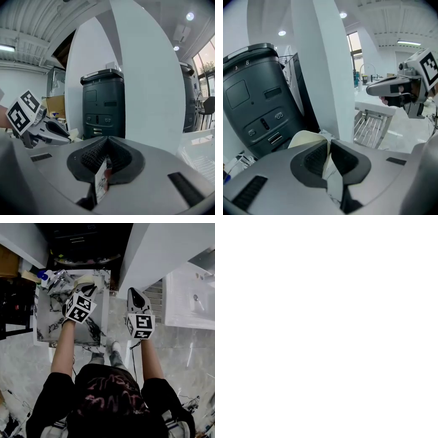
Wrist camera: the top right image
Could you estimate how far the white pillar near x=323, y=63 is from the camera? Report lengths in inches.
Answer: 8.5 in
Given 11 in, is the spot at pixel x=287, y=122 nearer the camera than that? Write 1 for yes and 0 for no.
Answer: 0
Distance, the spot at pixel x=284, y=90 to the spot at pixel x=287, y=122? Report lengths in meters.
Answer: 0.237 m
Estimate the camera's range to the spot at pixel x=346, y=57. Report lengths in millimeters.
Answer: 277 mm
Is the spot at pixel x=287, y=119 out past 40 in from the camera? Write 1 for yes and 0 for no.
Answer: 0
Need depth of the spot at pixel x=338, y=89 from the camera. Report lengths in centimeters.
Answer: 27.5 cm
